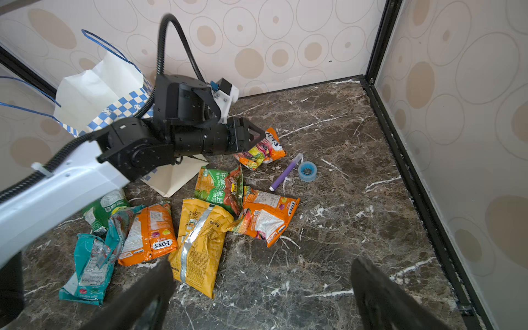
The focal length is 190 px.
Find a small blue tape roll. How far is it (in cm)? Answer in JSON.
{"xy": [307, 165], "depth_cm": 50.7}
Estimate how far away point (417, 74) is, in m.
0.468
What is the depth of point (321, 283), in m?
0.381
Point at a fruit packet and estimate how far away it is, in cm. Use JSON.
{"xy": [219, 189], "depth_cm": 48.6}
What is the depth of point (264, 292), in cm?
39.3
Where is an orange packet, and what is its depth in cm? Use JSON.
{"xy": [151, 241], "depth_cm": 44.6}
